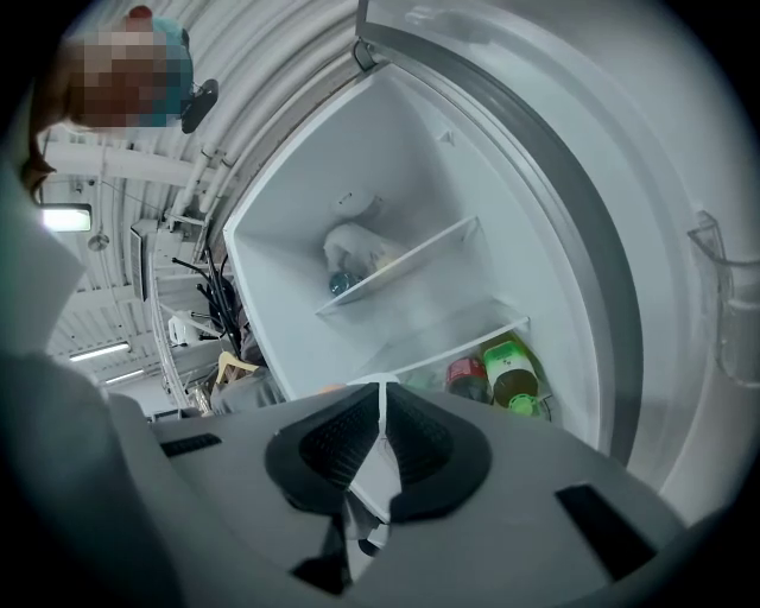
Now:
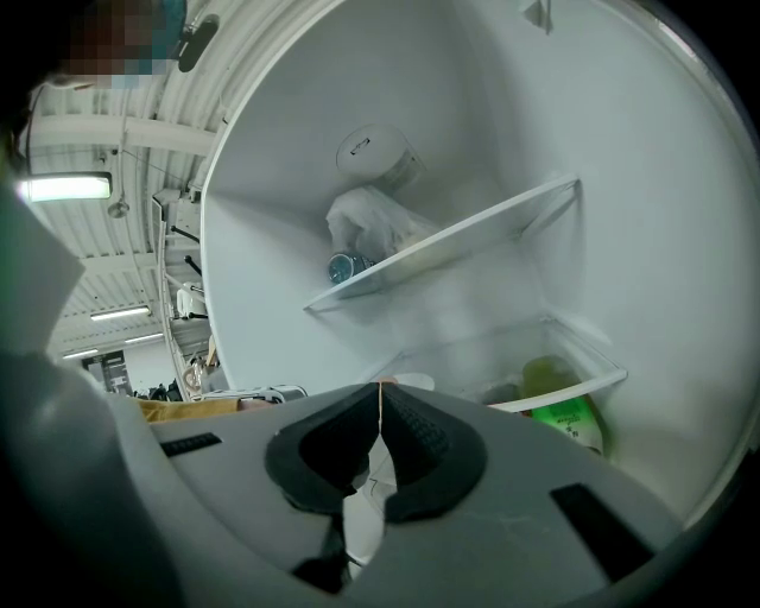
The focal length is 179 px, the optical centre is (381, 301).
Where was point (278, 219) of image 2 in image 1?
[286, 250]
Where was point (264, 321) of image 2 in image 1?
[293, 324]
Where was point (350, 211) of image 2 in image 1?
[340, 242]
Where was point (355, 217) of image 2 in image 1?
[343, 246]
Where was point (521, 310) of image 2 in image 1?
[471, 297]
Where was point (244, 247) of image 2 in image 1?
[270, 274]
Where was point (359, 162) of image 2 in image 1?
[344, 208]
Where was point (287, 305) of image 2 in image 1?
[305, 312]
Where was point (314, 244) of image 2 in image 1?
[313, 266]
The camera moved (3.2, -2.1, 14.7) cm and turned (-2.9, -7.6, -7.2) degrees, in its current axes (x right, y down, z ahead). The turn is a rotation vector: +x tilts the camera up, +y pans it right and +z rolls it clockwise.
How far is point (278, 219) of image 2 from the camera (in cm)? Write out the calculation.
Same point in image 1: (286, 250)
Lens distortion: too large to triangulate
Depth ≈ 31.2 cm
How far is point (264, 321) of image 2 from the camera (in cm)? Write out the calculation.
Same point in image 1: (293, 324)
Lens distortion: too large to triangulate
Depth ≈ 24.3 cm
